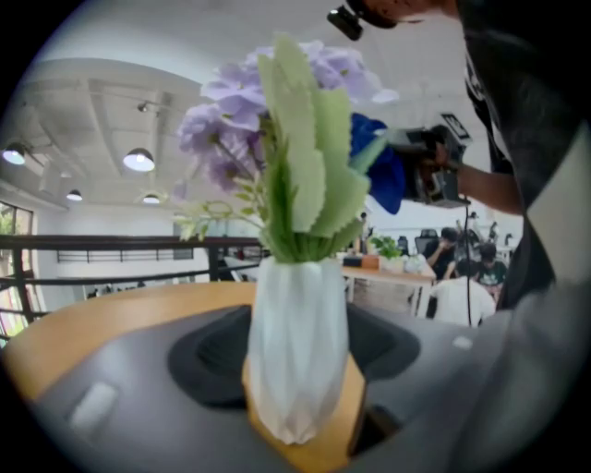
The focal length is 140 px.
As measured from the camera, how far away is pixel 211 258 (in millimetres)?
836

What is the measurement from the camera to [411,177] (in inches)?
7.08

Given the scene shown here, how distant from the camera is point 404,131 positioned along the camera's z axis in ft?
0.458

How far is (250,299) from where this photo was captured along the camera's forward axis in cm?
49.9

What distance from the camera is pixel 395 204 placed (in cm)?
17.6

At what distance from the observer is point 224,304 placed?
0.437 metres
